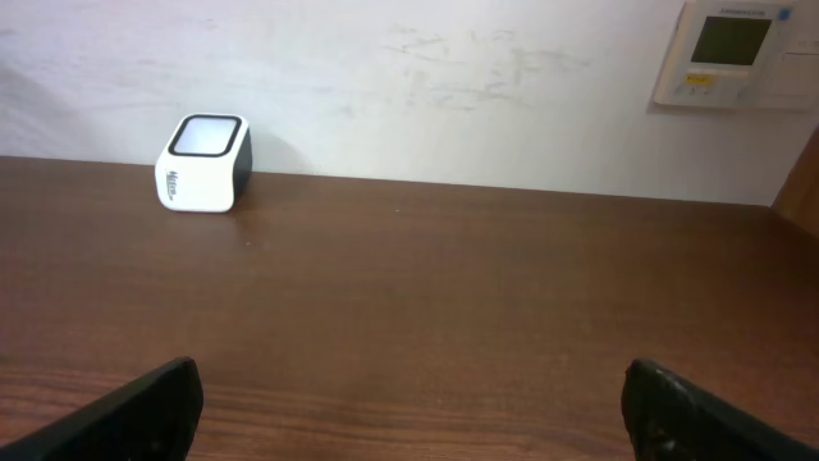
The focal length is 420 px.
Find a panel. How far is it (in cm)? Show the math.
Position in the image: (732, 51)
Opposite edges: (697, 39), (761, 42)
Size in pixels = √((761 - 697)² + (42 - 39)²) = 64 px
Actual size ≈ 7.5 cm
Distance from the camera = focal length × actual size / size in pixels = 420 × 7.5 / 64 = 49.2 cm
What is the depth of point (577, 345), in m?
0.35
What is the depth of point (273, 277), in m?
0.41
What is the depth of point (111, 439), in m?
0.07
